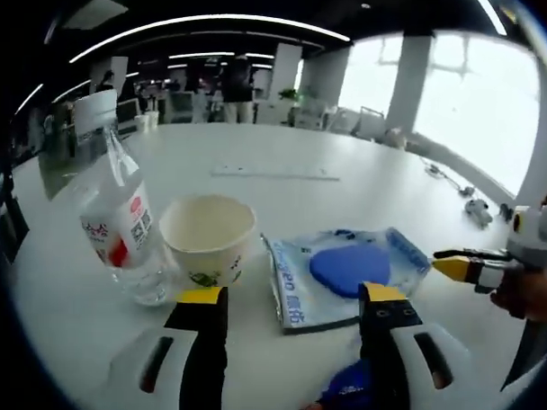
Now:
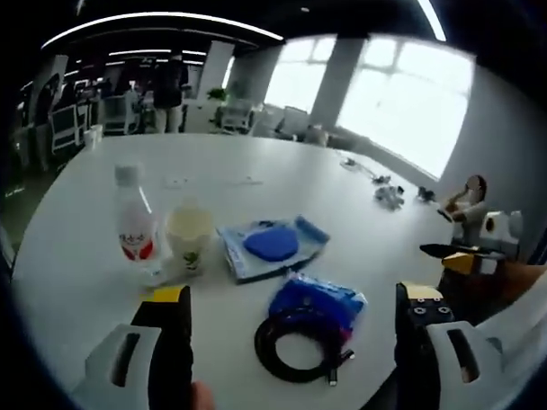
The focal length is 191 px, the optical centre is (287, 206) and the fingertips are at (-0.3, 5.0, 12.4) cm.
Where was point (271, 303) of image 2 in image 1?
[333, 378]
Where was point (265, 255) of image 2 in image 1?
[339, 287]
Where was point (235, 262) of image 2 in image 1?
[285, 297]
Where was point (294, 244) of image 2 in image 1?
[385, 270]
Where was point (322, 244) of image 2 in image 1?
[422, 273]
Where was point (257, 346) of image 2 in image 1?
out of view
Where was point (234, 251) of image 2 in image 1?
[288, 276]
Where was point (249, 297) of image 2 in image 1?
[303, 353]
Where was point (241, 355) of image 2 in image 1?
out of view
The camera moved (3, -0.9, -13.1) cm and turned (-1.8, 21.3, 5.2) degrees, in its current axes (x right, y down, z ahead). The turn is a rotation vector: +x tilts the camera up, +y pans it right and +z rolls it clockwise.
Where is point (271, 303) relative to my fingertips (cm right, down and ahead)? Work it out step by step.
In image 1: (333, 378)
Lens distortion: too large to triangulate
Depth by eye ≈ 24.7 cm
Right of the camera ≈ -2.3 cm
Down from the camera ≈ 13.8 cm
From the fingertips = (right, down, depth) − fingertips = (-2.3, 13.8, 24.7) − (-0.3, 5.0, 12.4) = (-2.0, 8.8, 12.3) cm
Would closing now pinch that exact spot? no
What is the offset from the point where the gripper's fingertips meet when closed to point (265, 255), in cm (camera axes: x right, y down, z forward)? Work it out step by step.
In image 1: (339, 287)
Lens distortion: too large to triangulate
Depth by eye ≈ 32.2 cm
Right of the camera ≈ -3.8 cm
Down from the camera ≈ 8.6 cm
From the fingertips = (right, down, depth) − fingertips = (-3.8, 8.6, 32.2) − (-0.3, 5.0, 12.4) = (-3.5, 3.6, 19.8) cm
Would closing now pinch that exact spot? no
